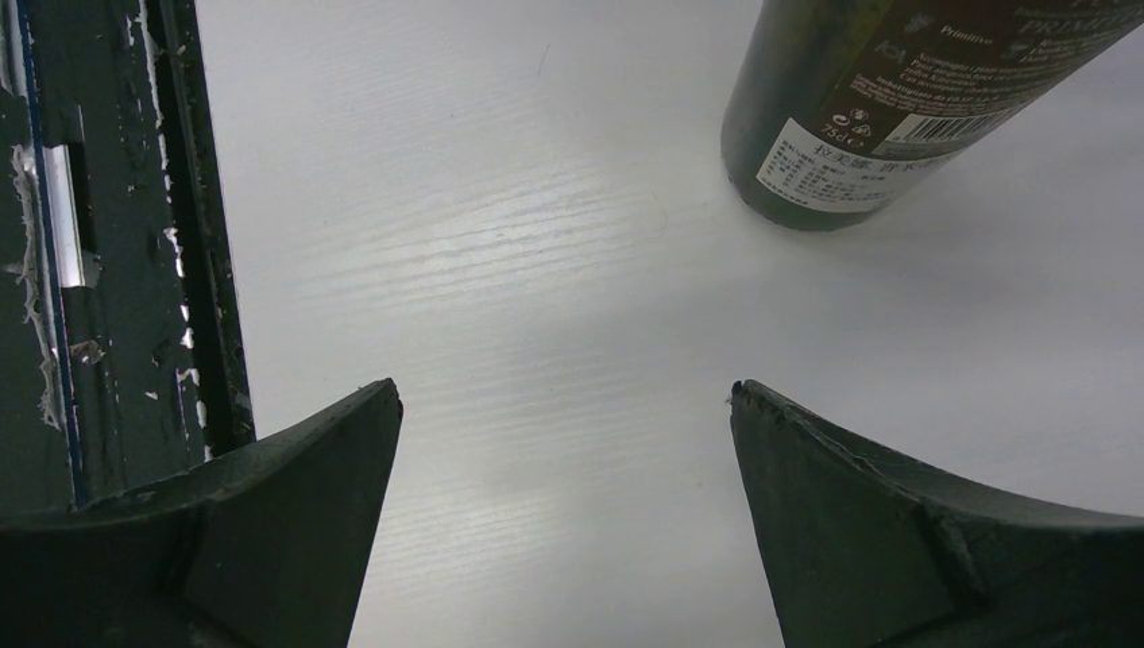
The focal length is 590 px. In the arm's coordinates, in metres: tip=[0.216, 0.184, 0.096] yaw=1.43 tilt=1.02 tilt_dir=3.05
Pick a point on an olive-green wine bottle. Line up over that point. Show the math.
Olive-green wine bottle: at (884, 80)
Going straight down, the gripper lands at: (581, 396)
Gap right in the image ≈ 0.072 m
Gap up in the image ≈ 0.066 m
Image right, in the arm's axes = (cos(yaw), sin(yaw)) = (cos(1.43), sin(1.43)) = (0.140, 0.990)
Image up, in the arm's axes = (-sin(yaw), cos(yaw)) = (-0.990, 0.140)
Move = gap right * image right + gap up * image up = 0.072 * (0.140, 0.990) + 0.066 * (-0.990, 0.140) = (-0.055, 0.081) m
New position = tip + move = (0.216, 0.184) + (-0.055, 0.081) = (0.161, 0.265) m
Length of the move = sqrt((-0.055)^2 + 0.081^2) = 0.098 m
Lined up before moving (within 0.02 m)? 0.098 >= 0.02, so no
